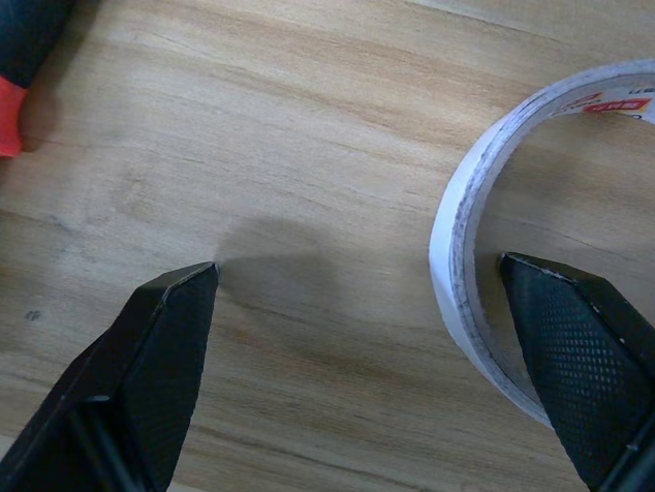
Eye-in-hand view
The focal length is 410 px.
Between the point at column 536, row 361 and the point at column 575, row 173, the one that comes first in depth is the point at column 536, row 361.
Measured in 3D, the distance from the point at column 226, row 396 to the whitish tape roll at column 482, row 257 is 2.9 inches.
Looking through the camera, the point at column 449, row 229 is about 3.5 inches away.
